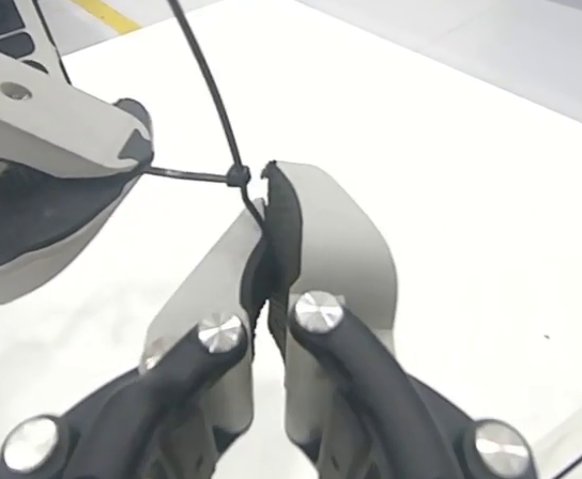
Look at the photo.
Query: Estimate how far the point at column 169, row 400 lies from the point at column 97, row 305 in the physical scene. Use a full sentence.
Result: The segment joining the point at column 97, row 305 and the point at column 169, row 400 has a length of 0.275 m.
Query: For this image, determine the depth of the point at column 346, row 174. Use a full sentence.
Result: The z-distance from the camera to the point at column 346, row 174 is 0.408 m.
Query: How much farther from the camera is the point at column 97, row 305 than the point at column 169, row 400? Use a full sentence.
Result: The depth offset of the point at column 97, row 305 relative to the point at column 169, row 400 is 0.251 m.
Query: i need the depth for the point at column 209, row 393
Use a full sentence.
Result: The distance between the lens and the point at column 209, row 393 is 0.079 m.
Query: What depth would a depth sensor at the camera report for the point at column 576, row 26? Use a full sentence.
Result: The z-distance from the camera to the point at column 576, row 26 is 1.777 m.
